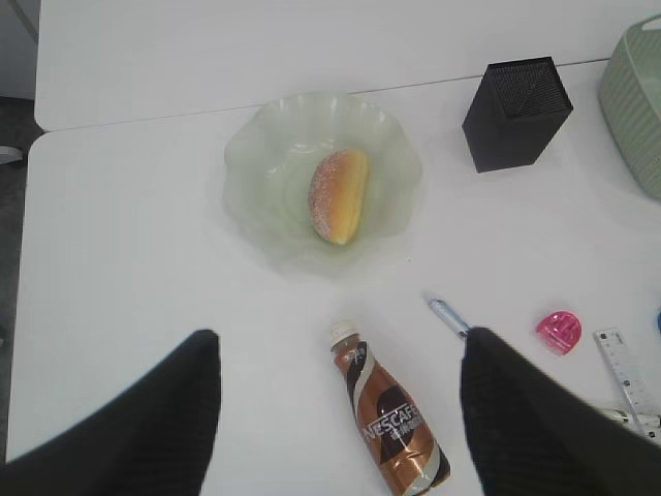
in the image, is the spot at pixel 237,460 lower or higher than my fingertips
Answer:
lower
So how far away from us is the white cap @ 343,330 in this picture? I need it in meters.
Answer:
0.502
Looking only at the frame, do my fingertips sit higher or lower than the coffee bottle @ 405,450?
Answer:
higher
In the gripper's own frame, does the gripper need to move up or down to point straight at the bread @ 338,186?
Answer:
down
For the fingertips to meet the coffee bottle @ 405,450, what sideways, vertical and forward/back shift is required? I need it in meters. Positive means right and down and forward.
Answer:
[0.060, 0.263, 0.245]
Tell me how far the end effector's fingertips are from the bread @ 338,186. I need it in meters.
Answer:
0.427
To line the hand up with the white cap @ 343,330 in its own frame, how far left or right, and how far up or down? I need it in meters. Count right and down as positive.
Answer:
[0.007, 0.199]
